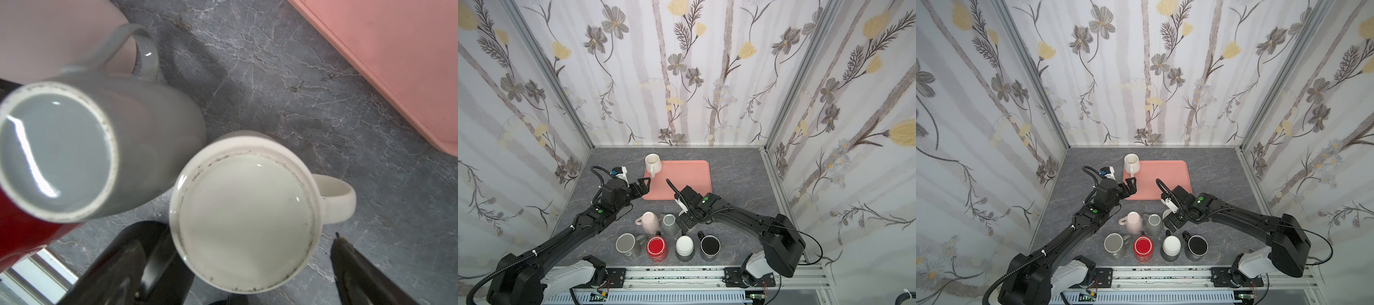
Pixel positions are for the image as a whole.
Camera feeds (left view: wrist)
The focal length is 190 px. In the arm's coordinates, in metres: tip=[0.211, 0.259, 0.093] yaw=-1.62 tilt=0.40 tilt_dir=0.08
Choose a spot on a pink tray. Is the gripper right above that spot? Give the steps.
Pink tray: pixel (397, 55)
Going straight down, the gripper lands at: (234, 249)
Offset right in the image ≈ 0.133 m
Offset up in the image ≈ 0.115 m
Image right, in the arm's axes = (cos(yaw), sin(yaw)) = (cos(-1.62), sin(-1.62)) = (-0.049, -0.999)
Image up, in the arm's axes = (-sin(yaw), cos(yaw)) = (0.999, -0.049)
Move = offset right * image right + offset up * image up = 0.133 * (-0.049, -0.999) + 0.115 * (0.999, -0.049) = (0.108, -0.139) m
New position = tip + move = (0.211, 0.259) + (0.108, -0.139) = (0.319, 0.120) m
Length of the move = sqrt(0.108^2 + (-0.139)^2) = 0.176 m
Lined up (within 0.02 m)? 0.176 >= 0.02, so no
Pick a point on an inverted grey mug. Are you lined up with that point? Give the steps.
Inverted grey mug: pixel (54, 148)
Going straight down, the gripper lands at: (234, 249)
Offset right in the image ≈ -0.071 m
Offset up in the image ≈ 0.050 m
Image right, in the arm's axes = (cos(yaw), sin(yaw)) = (cos(-1.62), sin(-1.62)) = (-0.049, -0.999)
Image up, in the arm's axes = (-sin(yaw), cos(yaw)) = (0.999, -0.049)
Move = offset right * image right + offset up * image up = -0.071 * (-0.049, -0.999) + 0.050 * (0.999, -0.049) = (0.053, 0.068) m
New position = tip + move = (0.211, 0.259) + (0.053, 0.068) = (0.264, 0.327) m
Length of the move = sqrt(0.053^2 + 0.068^2) = 0.086 m
Lined up (within 0.02 m)? 0.086 >= 0.02, so no
